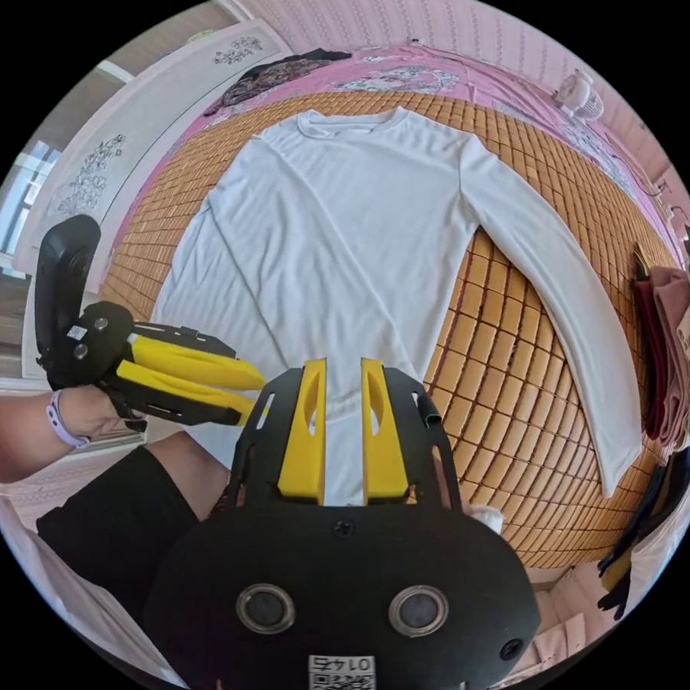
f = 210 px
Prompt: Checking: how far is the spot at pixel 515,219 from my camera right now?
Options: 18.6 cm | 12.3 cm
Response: 18.6 cm

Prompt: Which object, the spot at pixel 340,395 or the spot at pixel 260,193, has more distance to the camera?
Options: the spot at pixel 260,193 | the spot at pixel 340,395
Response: the spot at pixel 260,193

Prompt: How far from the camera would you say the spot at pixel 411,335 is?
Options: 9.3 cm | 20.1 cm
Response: 20.1 cm

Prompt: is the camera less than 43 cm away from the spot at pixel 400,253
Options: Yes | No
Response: Yes

